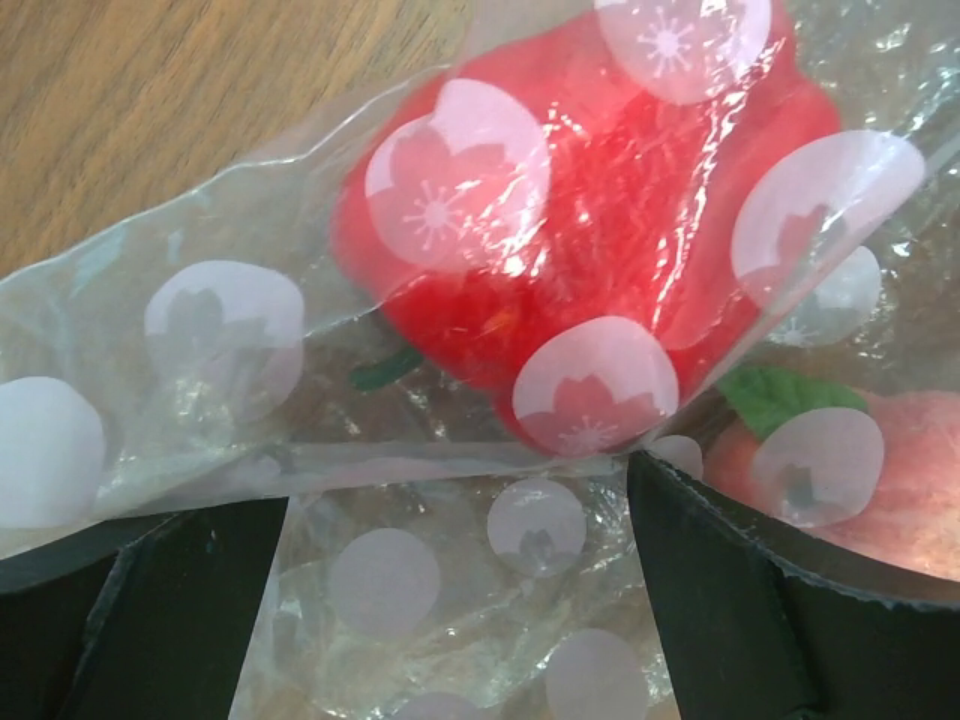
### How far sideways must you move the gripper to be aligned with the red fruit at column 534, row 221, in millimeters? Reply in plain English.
The lateral move that lines the hand up with the red fruit at column 534, row 221 is 16 millimeters right.

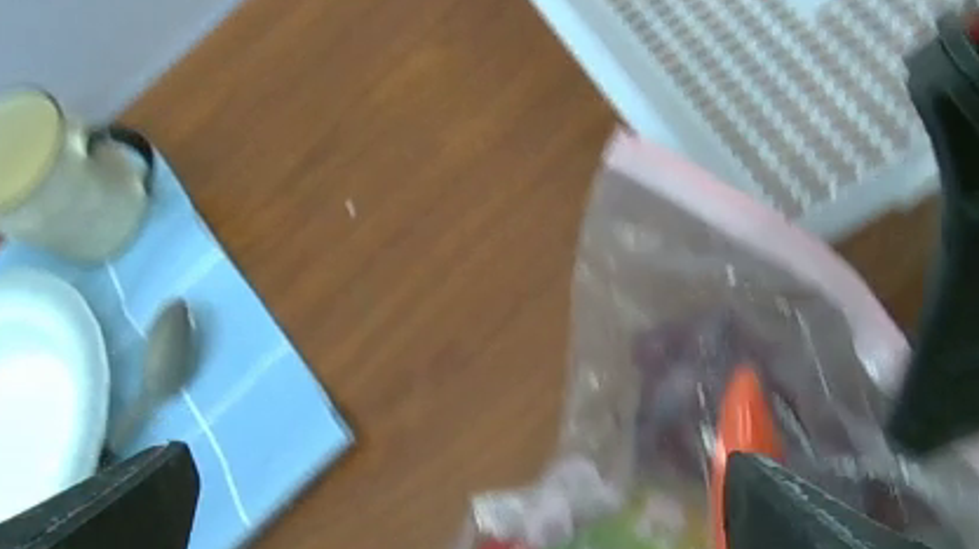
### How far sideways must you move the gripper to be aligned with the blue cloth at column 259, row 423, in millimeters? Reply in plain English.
The lateral move that lines the hand up with the blue cloth at column 259, row 423 is 130 millimeters left.

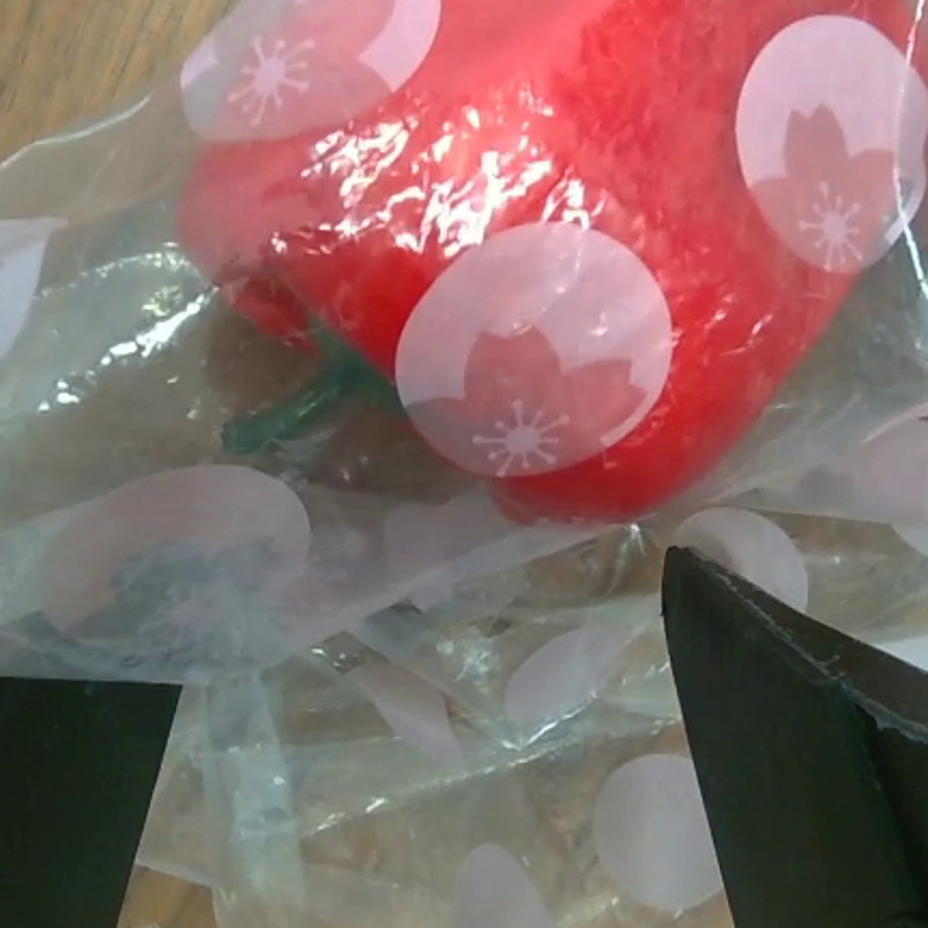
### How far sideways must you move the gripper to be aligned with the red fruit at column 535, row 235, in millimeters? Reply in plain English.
The lateral move that lines the hand up with the red fruit at column 535, row 235 is 15 millimeters right.

